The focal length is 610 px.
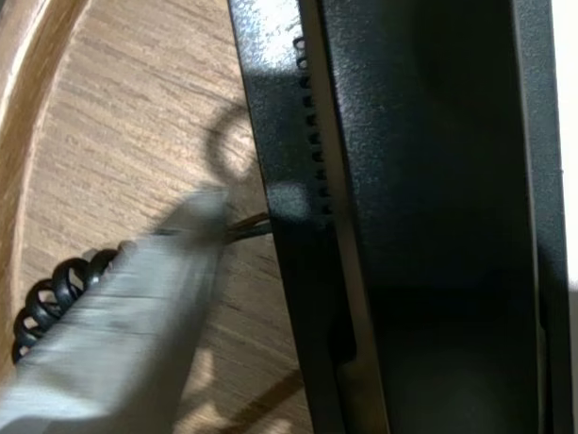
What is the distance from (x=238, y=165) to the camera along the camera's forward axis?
0.587 feet

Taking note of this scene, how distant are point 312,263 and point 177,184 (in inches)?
2.20

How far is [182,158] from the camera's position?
7.07 inches

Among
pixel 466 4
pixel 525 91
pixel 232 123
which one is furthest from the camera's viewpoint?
pixel 232 123

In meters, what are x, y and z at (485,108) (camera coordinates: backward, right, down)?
(-0.101, 0.034, -0.018)

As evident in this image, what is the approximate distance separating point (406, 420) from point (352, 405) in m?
0.029

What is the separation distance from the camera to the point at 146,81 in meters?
0.176

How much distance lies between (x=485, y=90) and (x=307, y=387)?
0.090 metres

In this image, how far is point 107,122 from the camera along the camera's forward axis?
18.0 centimetres

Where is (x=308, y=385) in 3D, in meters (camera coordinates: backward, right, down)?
(-0.155, 0.006, 0.043)

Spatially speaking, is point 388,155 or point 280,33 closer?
point 388,155

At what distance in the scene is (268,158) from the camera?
0.452 feet

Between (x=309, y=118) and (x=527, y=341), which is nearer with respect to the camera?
(x=527, y=341)

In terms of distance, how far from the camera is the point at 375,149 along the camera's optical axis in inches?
4.06

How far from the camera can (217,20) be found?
0.560 feet

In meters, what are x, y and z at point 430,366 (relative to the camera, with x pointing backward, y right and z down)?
(-0.114, 0.028, 0.029)

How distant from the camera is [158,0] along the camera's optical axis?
0.561 ft

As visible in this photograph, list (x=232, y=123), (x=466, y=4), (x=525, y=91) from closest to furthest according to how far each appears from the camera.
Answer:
(x=466, y=4)
(x=525, y=91)
(x=232, y=123)

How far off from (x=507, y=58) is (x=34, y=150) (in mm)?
138

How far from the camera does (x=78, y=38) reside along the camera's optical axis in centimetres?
17.6

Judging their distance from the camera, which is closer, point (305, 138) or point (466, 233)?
point (466, 233)

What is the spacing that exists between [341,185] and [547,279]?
0.221ft

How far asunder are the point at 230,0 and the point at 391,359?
80 millimetres
